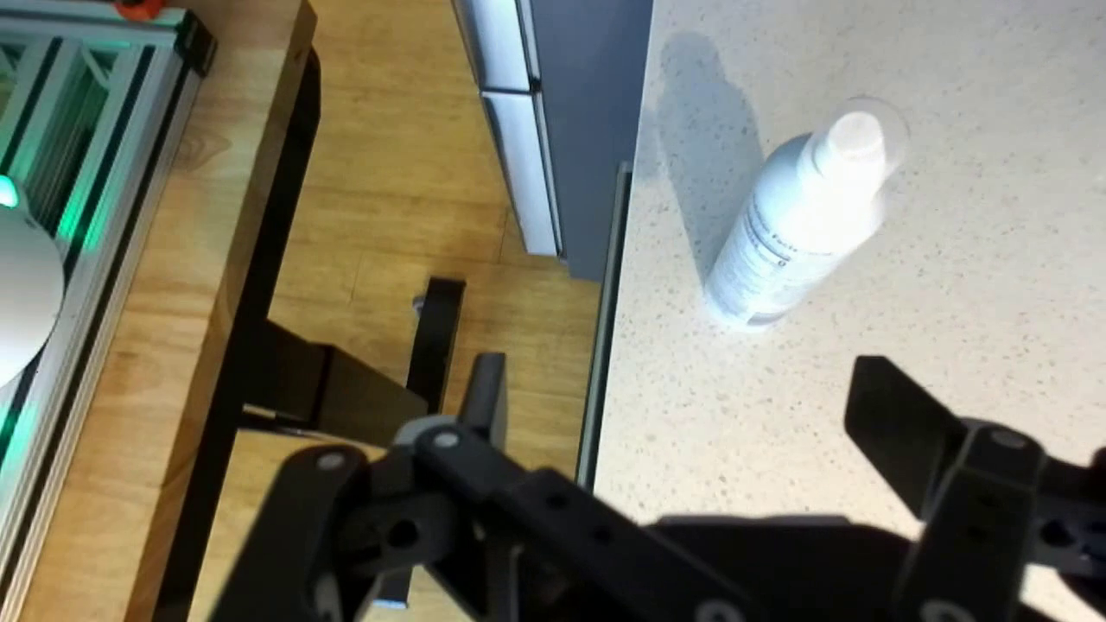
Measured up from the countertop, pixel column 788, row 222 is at fourteen centimetres.
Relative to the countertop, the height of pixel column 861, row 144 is eighteen centimetres.
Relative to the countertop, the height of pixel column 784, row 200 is fourteen centimetres.
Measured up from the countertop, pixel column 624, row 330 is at zero centimetres.
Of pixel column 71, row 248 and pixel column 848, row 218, pixel column 71, row 248 is lower.
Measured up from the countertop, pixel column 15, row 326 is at three centimetres.
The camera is forty-one centimetres above the countertop.
